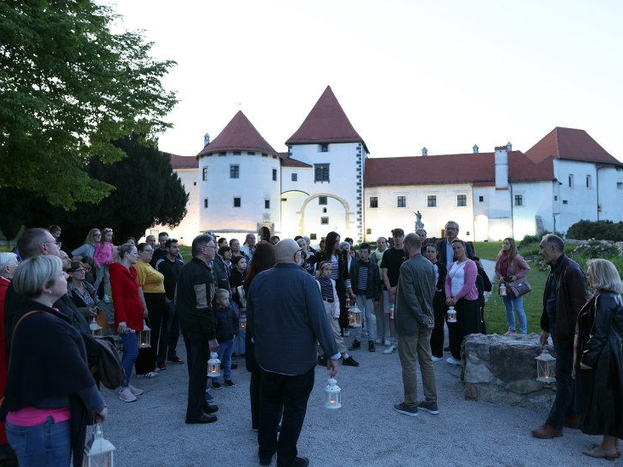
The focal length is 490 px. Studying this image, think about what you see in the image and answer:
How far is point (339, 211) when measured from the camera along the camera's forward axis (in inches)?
1778

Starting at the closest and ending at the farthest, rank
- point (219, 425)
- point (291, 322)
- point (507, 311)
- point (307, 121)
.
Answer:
point (291, 322) < point (219, 425) < point (507, 311) < point (307, 121)

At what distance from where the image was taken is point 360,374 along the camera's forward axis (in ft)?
22.7

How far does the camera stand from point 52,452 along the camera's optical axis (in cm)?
260

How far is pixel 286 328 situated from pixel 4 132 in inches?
283

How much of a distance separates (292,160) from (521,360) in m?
40.3

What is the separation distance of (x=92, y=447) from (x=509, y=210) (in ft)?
158

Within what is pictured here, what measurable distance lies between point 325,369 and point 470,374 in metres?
2.19

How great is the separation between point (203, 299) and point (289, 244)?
144 centimetres

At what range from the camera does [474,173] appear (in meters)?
47.6

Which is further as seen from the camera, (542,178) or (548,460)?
(542,178)

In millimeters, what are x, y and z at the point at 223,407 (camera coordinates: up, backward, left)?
(-1987, -5579, 997)

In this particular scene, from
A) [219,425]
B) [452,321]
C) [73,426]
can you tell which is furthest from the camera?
[452,321]

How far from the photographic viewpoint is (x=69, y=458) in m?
2.69

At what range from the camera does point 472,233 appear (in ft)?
155

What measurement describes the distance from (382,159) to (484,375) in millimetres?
45497

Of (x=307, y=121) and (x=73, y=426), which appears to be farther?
(x=307, y=121)

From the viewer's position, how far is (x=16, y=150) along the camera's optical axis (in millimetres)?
9295

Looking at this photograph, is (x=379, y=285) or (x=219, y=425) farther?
(x=379, y=285)

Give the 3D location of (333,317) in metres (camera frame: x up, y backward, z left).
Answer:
(-1.31, -7.70, -0.34)

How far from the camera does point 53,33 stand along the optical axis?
26.9 ft

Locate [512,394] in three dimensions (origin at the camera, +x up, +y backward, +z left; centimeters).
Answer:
(-184, -570, -230)

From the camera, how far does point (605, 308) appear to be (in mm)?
4278
